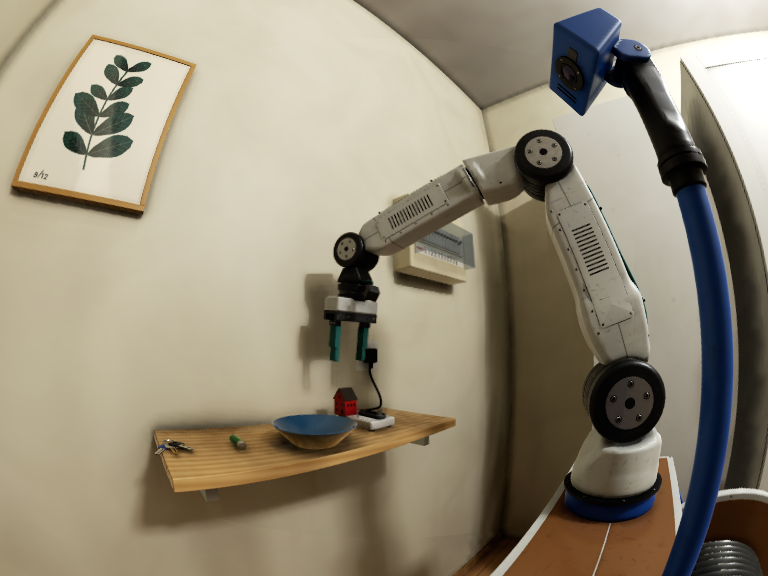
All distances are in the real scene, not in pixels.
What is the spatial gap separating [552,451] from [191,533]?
59.52 inches

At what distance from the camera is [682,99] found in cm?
70.2

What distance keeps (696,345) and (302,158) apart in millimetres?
1238

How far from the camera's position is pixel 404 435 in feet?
1.851

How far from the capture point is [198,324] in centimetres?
54.2

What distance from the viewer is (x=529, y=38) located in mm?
1176

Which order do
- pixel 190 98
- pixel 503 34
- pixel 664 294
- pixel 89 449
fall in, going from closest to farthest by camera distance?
1. pixel 89 449
2. pixel 190 98
3. pixel 664 294
4. pixel 503 34

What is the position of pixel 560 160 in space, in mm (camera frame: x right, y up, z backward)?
(302, 218, -458)

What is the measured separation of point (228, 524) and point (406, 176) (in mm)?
1154

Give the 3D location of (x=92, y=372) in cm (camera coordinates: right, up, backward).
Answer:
(-50.6, -14.7, -37.5)

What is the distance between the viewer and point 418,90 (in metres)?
1.266

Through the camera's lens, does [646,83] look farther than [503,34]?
No

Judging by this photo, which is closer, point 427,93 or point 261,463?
point 261,463

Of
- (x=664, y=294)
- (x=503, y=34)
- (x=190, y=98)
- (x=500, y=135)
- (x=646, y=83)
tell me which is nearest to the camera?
(x=646, y=83)

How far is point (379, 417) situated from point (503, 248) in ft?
4.290

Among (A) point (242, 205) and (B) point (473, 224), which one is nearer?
(A) point (242, 205)

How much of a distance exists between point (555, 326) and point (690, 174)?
1.368 metres

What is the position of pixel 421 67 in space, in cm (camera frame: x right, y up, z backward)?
(19.0, 111.5, -133.8)

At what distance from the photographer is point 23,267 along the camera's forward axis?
0.957ft

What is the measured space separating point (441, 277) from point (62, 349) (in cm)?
103.7

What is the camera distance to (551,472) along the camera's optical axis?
49.01 inches

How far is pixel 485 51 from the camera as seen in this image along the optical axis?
132.1 centimetres

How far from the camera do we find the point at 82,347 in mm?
369
